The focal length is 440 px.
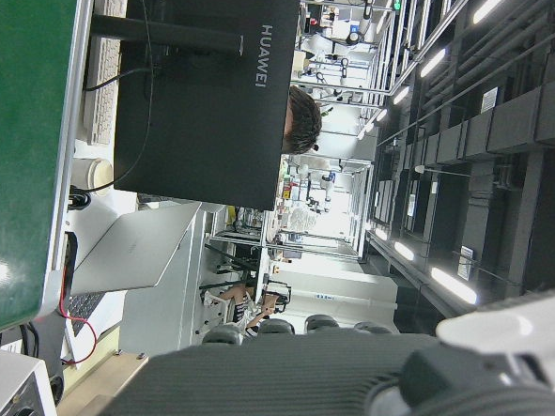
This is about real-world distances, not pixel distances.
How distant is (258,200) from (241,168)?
0.213 ft

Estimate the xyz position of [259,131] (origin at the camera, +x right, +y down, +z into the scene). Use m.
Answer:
(-0.032, -0.135, 0.779)

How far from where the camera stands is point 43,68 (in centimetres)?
31.5

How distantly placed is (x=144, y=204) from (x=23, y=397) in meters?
0.75

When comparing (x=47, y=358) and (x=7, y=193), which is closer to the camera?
(x=7, y=193)

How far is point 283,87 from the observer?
0.77m

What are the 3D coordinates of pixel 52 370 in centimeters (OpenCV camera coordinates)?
(-42.5, 30.7, 82.4)

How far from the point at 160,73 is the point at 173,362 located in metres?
0.76

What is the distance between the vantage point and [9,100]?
289mm

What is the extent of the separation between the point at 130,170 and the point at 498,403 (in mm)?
807

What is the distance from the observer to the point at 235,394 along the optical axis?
0.09 meters

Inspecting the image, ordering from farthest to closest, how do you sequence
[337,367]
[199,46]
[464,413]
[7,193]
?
[199,46]
[7,193]
[337,367]
[464,413]

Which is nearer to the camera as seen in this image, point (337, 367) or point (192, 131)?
point (337, 367)

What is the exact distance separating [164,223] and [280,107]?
361 mm

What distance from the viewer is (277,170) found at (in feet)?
2.58

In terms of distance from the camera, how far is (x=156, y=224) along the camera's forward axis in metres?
0.94

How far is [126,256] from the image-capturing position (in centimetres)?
87.7

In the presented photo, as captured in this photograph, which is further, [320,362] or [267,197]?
[267,197]

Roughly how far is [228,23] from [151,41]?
0.450 feet

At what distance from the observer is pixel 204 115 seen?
0.78 meters

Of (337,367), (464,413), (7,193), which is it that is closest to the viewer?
(464,413)

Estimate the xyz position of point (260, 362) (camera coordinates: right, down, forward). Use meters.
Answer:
(-0.004, 0.035, 0.099)

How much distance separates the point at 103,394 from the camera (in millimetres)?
921
